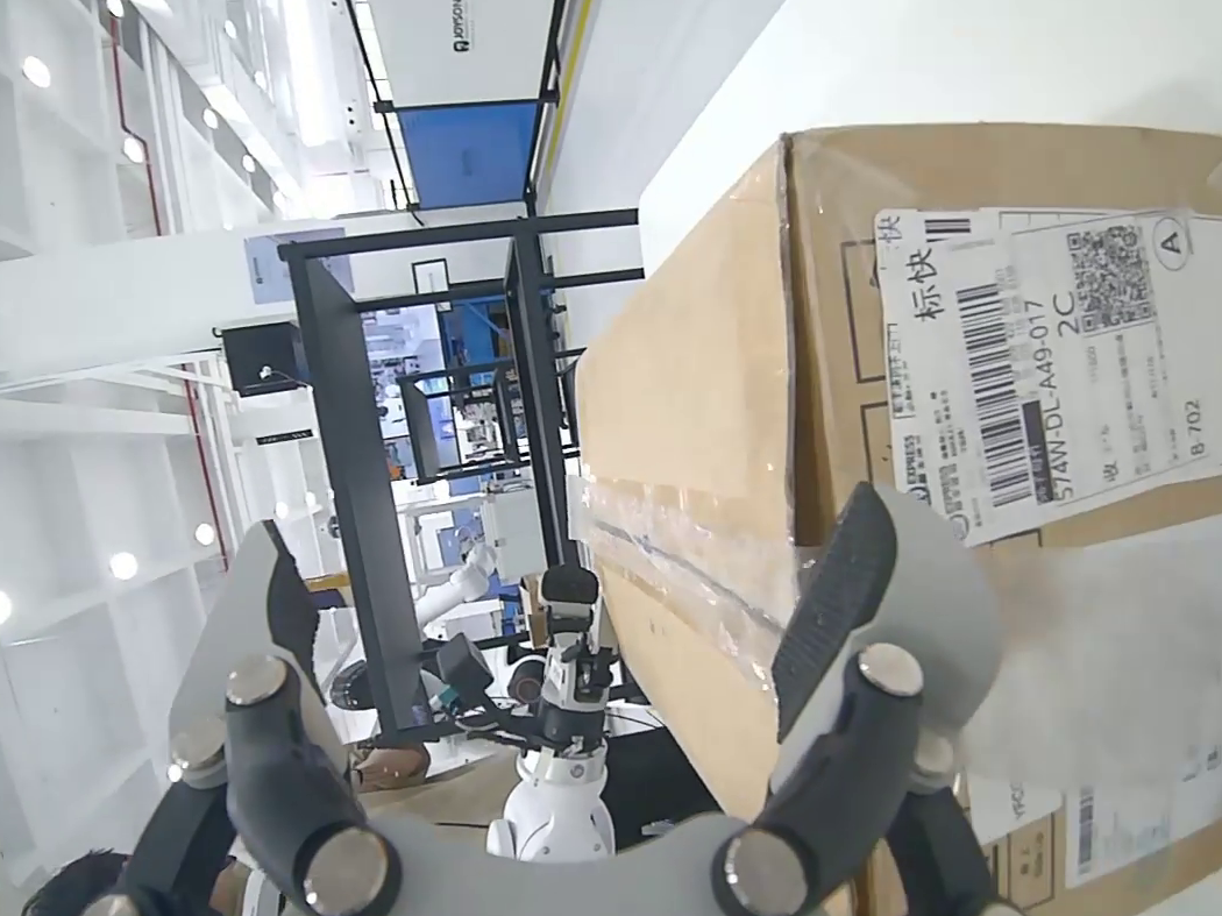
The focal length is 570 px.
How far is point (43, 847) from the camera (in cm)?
308.0
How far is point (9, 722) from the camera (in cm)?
306.9
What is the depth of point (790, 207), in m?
0.133
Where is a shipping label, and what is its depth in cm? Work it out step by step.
Pixel: (1066, 364)
Edge pixels: (1055, 209), (1081, 513)
Apparent size = √((1081 - 1055)² + (513 - 209)²) = 305 px
Actual size ≈ 8.2 cm
Distance from the camera = focal length · actual size / apparent size = 570 · 8.2 / 305 = 15.3 cm
